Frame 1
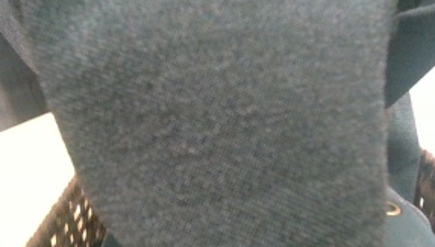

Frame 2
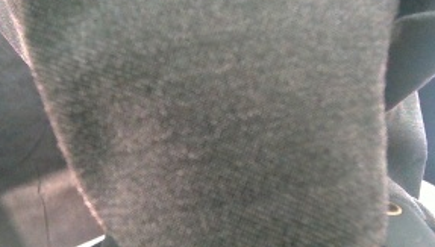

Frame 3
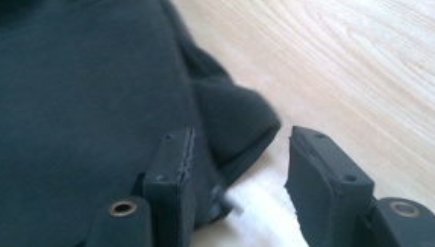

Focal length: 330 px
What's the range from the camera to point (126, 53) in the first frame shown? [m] 0.052m.
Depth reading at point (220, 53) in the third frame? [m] 0.199m.
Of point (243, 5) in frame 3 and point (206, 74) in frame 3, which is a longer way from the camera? Point (243, 5) in frame 3.
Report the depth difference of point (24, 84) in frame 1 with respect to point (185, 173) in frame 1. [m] 1.126m.
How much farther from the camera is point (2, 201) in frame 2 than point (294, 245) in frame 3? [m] 0.771m.
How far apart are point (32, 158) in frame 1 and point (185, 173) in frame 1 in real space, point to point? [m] 0.480m.
